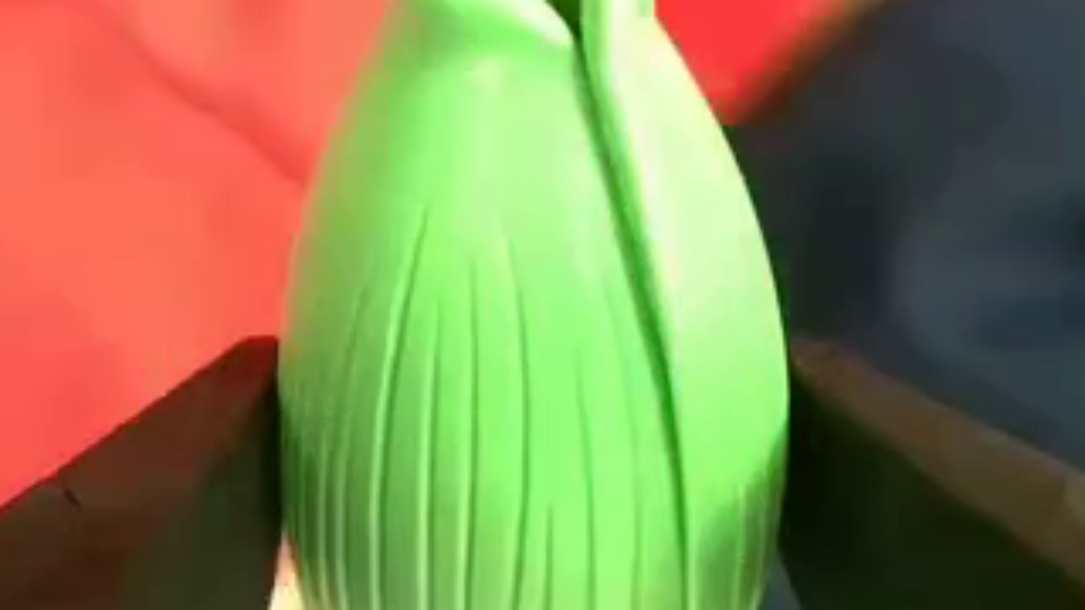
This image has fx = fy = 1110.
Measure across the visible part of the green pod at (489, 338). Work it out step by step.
Actual span ≈ 3.9 cm
Endpoints: (286, 338), (781, 338)
Span in pixels = 781 - 286 = 495 px
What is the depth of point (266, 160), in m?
0.194
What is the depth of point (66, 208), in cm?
20.2
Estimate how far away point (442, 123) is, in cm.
8.0
